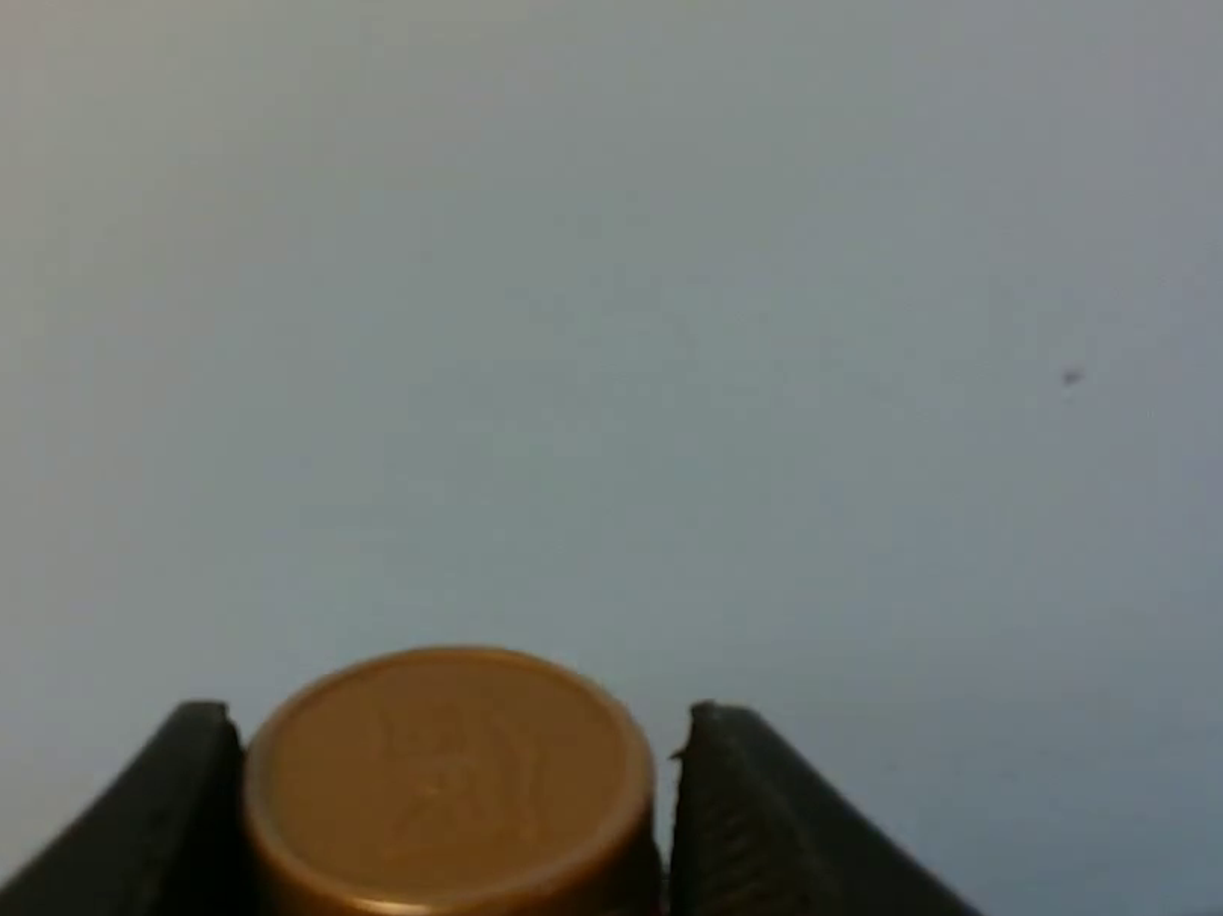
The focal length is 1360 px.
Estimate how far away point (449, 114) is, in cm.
25.8
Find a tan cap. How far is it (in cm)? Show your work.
Position in the image: (449, 767)
Endpoints: (245, 818), (650, 818)
Span in the image = 650 - 245 = 405 px
Actual span ≈ 2.8 cm
Distance = focal length * actual span / span in the image = 1360 * 2.8 / 405 = 9.4 cm
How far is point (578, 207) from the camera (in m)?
0.273
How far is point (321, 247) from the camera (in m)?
0.262
